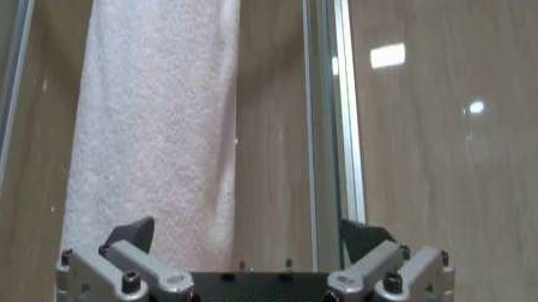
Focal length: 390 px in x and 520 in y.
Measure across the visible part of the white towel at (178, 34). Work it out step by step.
Physical size ≈ 17.5 cm
Opposite edges: (90, 28), (236, 39)
Size in the image = √((236 - 90)² + (39 - 28)²) = 146 px
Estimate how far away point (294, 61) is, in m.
1.246
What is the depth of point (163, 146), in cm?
40.3
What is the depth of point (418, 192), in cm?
101.0
